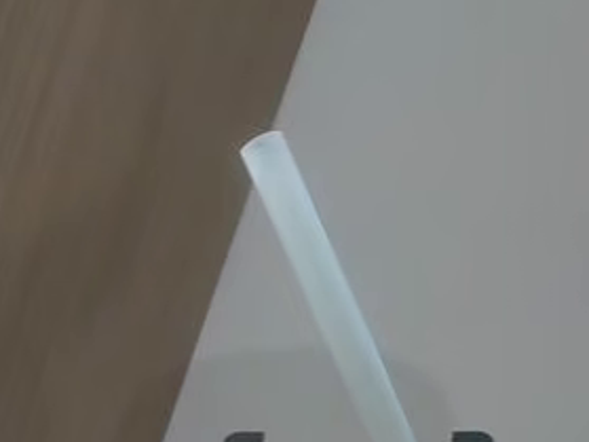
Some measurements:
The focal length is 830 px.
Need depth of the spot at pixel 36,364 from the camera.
From where the picture was taken, the spot at pixel 36,364 is about 0.567 m away.
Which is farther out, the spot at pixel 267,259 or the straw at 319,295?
Of the two, the spot at pixel 267,259 and the straw at 319,295, the farther is the spot at pixel 267,259.
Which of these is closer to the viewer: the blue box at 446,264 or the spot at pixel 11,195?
I don't see a blue box.
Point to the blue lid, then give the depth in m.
I'd need a view that shows the blue lid, and this one doesn't.
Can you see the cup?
no
